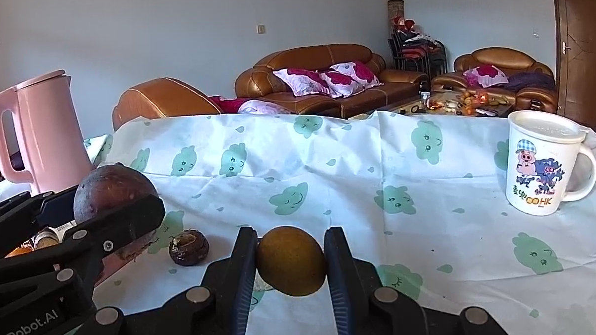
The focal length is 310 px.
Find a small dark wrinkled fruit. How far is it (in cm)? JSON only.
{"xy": [189, 248], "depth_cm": 25.8}
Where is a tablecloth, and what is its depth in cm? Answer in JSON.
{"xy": [384, 173], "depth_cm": 38.8}
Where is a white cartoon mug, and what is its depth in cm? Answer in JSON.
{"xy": [543, 168], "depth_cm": 22.8}
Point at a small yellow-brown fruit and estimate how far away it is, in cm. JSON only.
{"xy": [292, 268], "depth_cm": 10.5}
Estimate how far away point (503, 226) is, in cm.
24.9
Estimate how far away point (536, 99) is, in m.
2.312
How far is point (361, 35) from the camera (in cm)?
387.8
